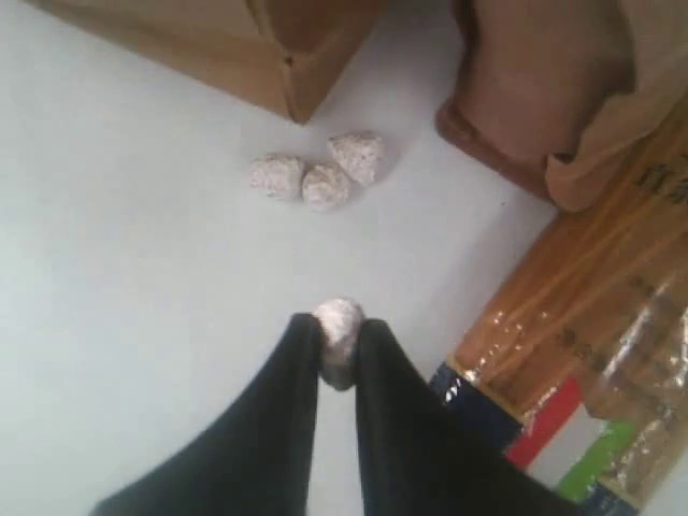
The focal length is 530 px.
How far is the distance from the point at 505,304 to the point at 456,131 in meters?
0.065

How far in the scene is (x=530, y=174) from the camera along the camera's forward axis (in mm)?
183

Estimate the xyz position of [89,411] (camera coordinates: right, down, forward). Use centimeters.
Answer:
(-9.4, 6.6, 19.9)

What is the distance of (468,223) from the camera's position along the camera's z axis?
204 mm

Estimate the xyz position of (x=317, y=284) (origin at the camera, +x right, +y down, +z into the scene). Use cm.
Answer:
(-1.0, 1.9, 20.2)

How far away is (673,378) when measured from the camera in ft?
0.560

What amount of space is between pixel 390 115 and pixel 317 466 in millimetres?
135

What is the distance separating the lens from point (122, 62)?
0.676ft

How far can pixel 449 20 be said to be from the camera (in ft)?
0.687

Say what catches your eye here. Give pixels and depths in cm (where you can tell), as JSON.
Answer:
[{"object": "pouch", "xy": [538, 86]}, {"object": "spaghetti pack", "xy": [581, 291], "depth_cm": 17.7}]

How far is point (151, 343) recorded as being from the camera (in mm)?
201

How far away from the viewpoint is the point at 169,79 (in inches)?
8.11

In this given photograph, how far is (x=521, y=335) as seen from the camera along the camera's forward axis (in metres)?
0.180

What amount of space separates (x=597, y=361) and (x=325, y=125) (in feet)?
0.414

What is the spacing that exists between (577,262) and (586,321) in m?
0.020
